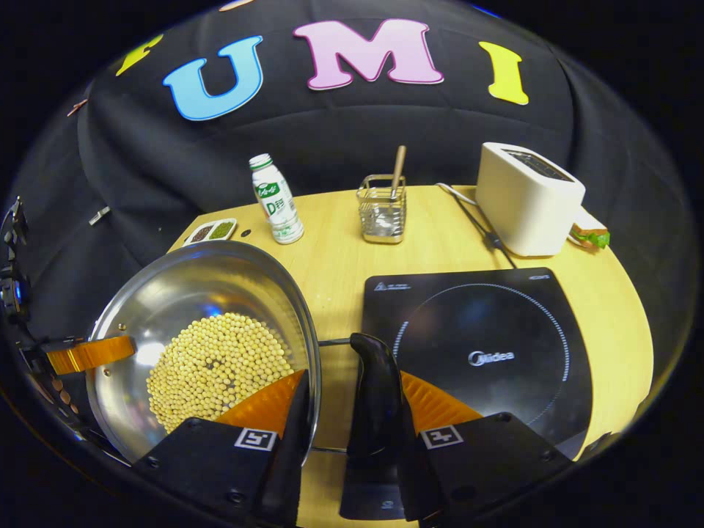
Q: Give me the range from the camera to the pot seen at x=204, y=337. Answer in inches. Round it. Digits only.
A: 8
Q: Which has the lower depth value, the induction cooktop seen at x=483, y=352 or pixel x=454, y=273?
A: induction cooktop seen at x=483, y=352
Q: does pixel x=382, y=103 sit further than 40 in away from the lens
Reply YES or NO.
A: NO.
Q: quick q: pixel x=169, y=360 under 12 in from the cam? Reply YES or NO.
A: YES.
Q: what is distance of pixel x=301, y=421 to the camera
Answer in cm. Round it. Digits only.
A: 8
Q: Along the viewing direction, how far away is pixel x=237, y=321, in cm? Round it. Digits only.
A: 21
